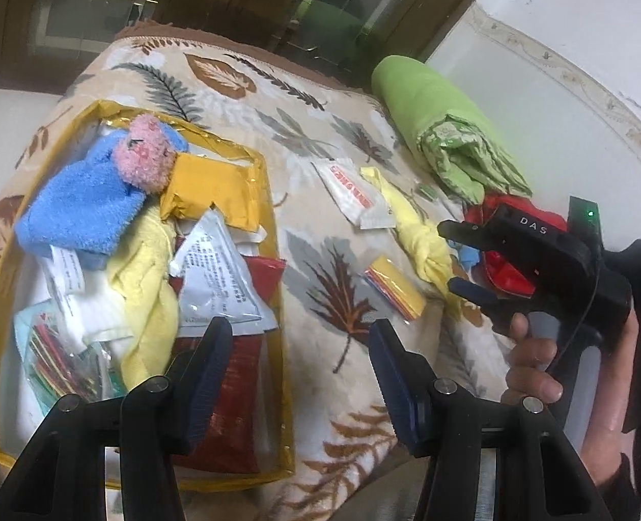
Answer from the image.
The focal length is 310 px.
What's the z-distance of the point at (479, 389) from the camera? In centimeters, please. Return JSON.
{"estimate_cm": 34.6}
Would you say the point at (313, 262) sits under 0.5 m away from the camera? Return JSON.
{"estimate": true}
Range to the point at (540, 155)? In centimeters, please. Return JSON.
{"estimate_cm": 71.0}
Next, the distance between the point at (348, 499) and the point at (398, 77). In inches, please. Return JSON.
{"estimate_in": 31.5}
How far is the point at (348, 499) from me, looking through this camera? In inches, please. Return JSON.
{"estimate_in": 6.6}
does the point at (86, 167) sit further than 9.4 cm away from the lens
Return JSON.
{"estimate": true}
